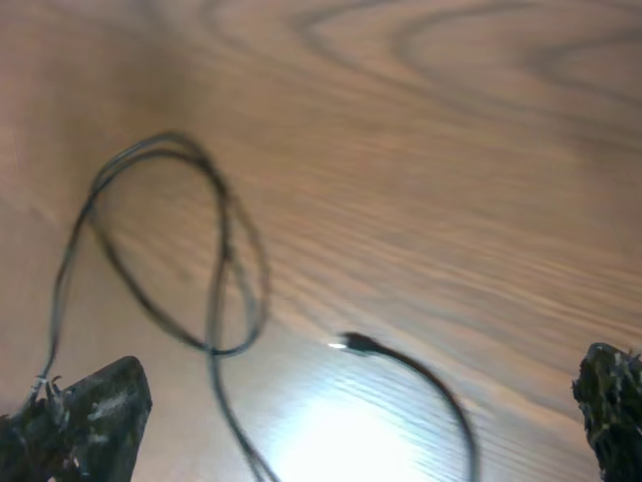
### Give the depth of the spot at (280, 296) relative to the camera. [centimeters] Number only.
36.1

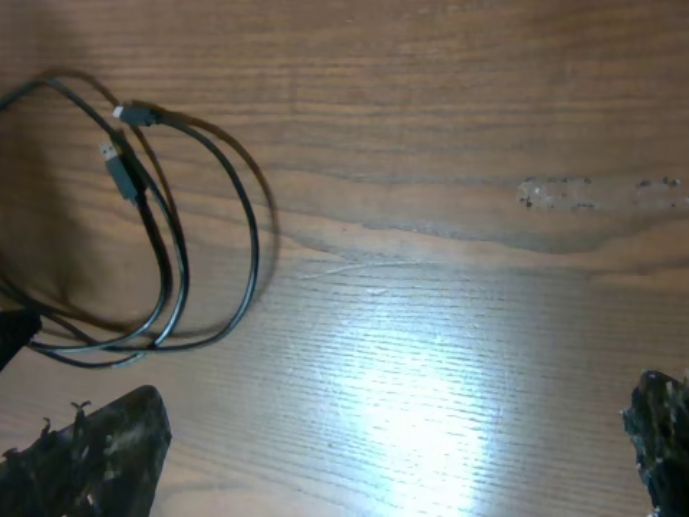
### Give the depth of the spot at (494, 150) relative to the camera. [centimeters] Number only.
23.4

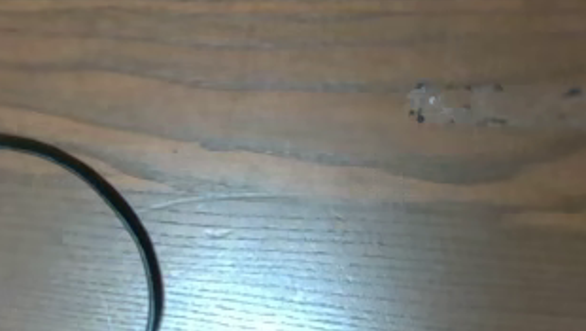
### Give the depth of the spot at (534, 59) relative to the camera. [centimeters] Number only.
23.9

